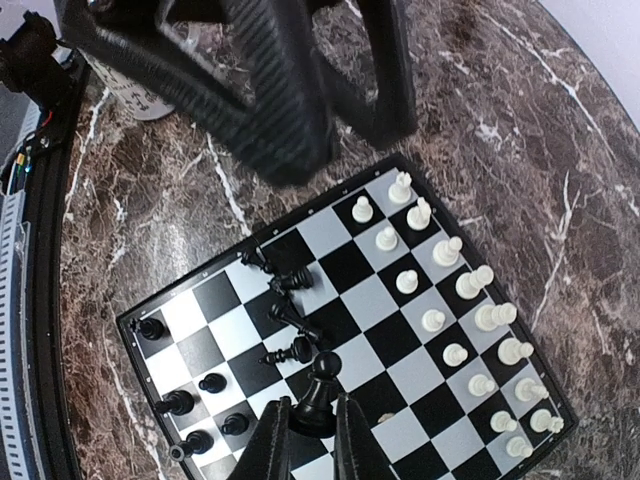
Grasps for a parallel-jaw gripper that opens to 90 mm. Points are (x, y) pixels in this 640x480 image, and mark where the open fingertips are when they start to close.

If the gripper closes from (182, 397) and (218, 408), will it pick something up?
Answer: No

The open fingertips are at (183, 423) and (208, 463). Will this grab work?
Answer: Yes

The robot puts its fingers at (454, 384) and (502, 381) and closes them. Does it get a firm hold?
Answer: Yes

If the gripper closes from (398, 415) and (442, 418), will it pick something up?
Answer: No

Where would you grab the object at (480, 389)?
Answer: [[459, 385], [498, 384]]

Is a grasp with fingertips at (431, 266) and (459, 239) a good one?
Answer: Yes

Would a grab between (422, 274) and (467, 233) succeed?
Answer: Yes

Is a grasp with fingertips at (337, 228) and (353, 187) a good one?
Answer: No

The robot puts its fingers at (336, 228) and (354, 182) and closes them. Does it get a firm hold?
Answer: No

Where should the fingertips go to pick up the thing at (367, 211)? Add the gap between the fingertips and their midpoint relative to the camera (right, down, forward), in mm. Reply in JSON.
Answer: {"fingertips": [[349, 199], [377, 225]], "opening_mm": 31, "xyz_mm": [40, -22, 261]}

